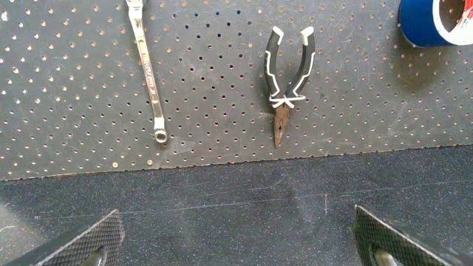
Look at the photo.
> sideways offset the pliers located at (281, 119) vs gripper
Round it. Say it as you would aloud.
Right by five centimetres
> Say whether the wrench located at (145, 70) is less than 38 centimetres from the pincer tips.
Yep
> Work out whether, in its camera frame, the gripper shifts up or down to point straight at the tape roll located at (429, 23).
Up
